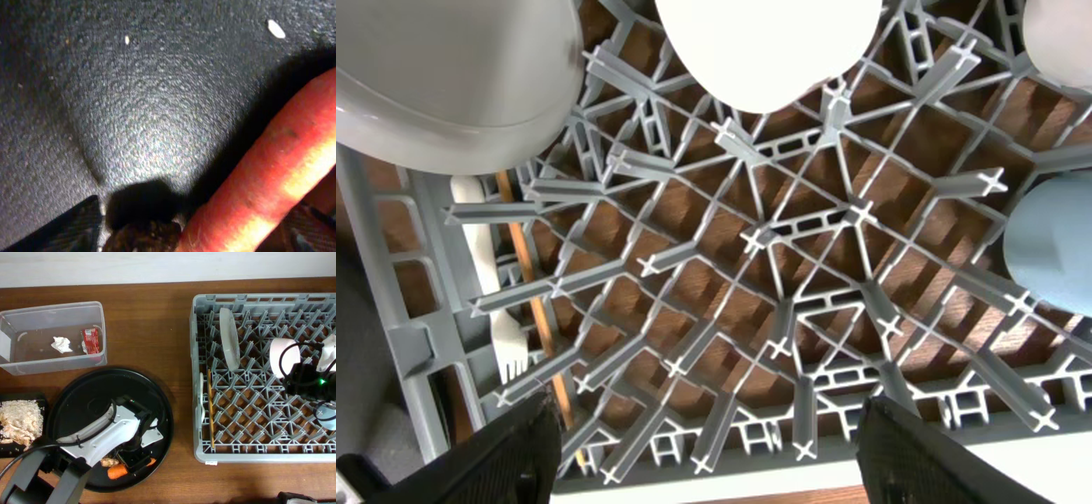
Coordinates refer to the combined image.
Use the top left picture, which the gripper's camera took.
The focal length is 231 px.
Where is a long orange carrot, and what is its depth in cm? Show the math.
Position in the image: (286, 159)
Edges: (260, 136), (314, 186)
Size in the image = sqrt((314 - 260)^2 + (186 - 136)^2) = 74 px
Real size: about 2.3 cm
Depth = focal length * real size / size in the image = 231 * 2.3 / 74 = 7.2 cm
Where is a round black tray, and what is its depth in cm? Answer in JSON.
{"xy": [108, 103], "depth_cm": 7.3}
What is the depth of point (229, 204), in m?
0.08
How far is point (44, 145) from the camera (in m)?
0.08
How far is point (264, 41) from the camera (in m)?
0.06
